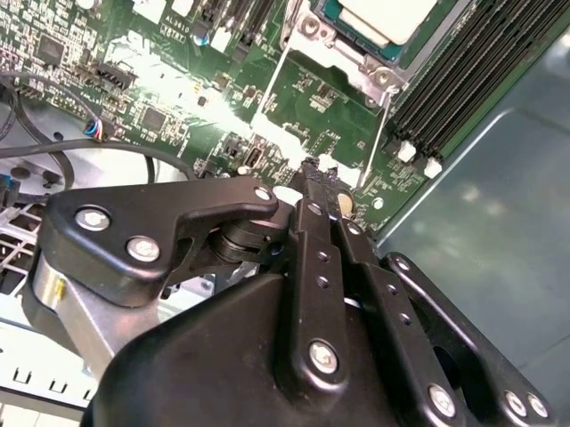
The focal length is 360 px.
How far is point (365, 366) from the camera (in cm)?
7.5
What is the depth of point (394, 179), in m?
0.225
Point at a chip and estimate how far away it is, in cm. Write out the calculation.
Pixel: (50, 49)
Endpoints: (37, 48), (63, 53)
Size in pixels = √((63 − 37)² + (53 − 48)²) = 26 px
Actual size ≈ 1.3 cm
Distance from the camera = focal length × actual size / size in pixels = 360 × 1.3 / 26 = 18.0 cm
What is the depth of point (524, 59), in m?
0.186
